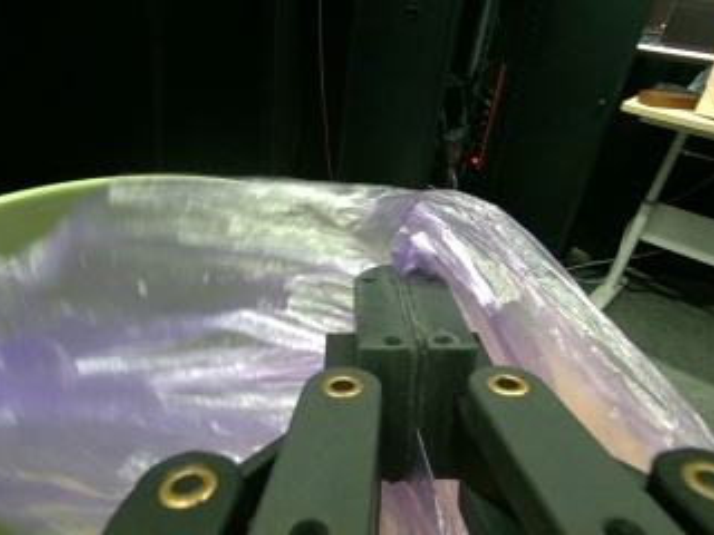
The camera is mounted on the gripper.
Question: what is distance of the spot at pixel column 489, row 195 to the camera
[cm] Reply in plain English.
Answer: The spot at pixel column 489, row 195 is at a depth of 207.0 cm.

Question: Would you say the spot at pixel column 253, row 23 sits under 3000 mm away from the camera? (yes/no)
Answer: yes

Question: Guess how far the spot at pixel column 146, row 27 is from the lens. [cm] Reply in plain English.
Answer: Relative to the camera, the spot at pixel column 146, row 27 sits at a depth of 120.9 cm.

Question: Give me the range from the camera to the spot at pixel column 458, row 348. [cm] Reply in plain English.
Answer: From the lens, the spot at pixel column 458, row 348 is about 7.7 cm away.

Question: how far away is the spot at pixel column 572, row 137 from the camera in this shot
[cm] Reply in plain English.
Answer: Measured from the camera, the spot at pixel column 572, row 137 is 156.3 cm away.

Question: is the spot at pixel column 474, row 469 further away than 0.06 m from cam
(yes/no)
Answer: yes

